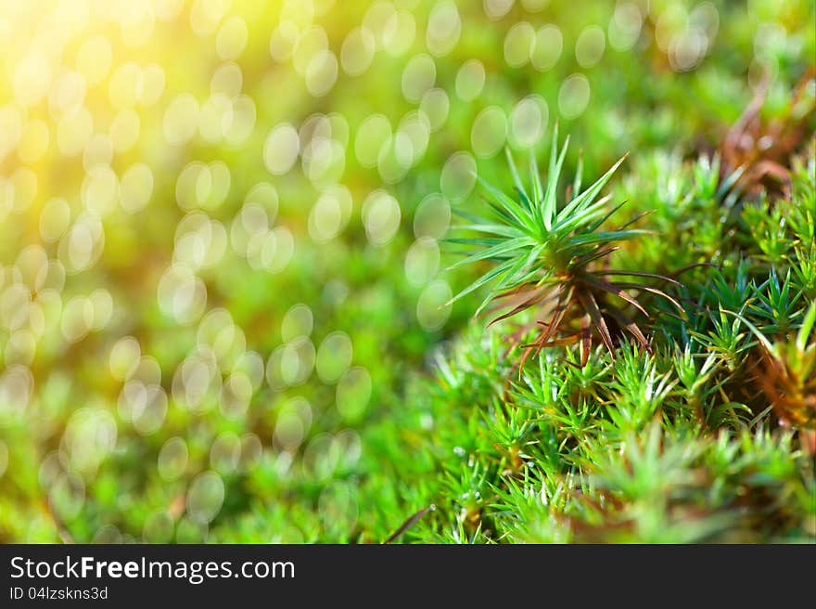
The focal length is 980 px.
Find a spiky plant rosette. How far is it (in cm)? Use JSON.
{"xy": [558, 260], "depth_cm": 10.6}
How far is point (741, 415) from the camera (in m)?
0.099
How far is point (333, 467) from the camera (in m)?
0.136
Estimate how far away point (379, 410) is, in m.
0.142
